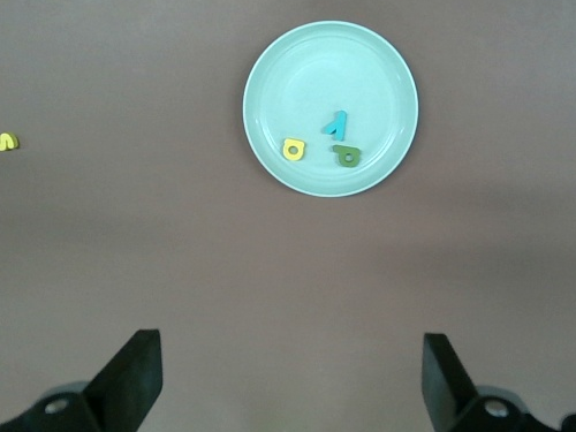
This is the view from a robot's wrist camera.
Operator: Which way in the onboard image, up or down, gets the tool pointing at the blue plate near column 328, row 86?
Robot: up
Operator: Tell me whether the jaws would still fall short of the blue plate once pushed 90 cm along their axis. Yes or no?
Robot: no
Operator: Left or right: which way must the jaws travel to line up with the blue plate?
Robot: right
